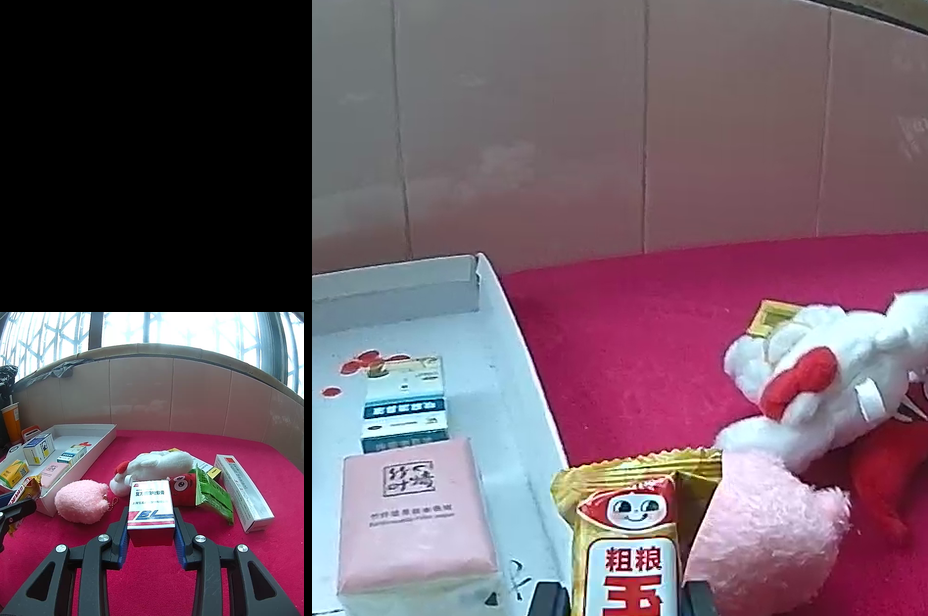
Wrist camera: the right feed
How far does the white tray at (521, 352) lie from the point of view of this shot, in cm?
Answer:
About 26.7 cm.
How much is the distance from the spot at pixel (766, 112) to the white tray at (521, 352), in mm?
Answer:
My estimate is 385 mm.
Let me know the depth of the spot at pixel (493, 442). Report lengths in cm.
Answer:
Close to 26.3 cm.
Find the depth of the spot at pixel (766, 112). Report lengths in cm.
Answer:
I'd estimate 53.8 cm.
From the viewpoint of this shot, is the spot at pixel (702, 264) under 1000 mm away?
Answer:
Yes
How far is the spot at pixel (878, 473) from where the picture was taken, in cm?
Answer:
The spot at pixel (878, 473) sits about 21.9 cm away.
